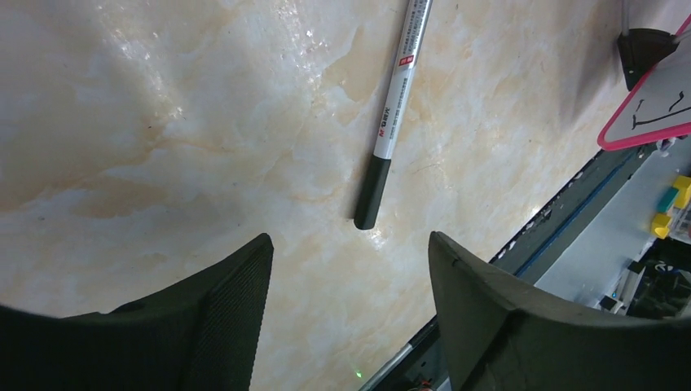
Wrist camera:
is the whiteboard near (651, 118) more right than the gripper fingers
(Y/N)
Y
how far is the marker near (377, 174) in front of gripper along the direction its pointing
(in centimeters)
4.9 centimeters
Along the gripper's forward direction, how far do the fingertips have left to the whiteboard near (651, 118) (centimeters)?
13.7 centimeters
Determine the left-right offset of the marker near (377, 174) from the fingertips. (in centimeters)
1.4 centimeters to the right
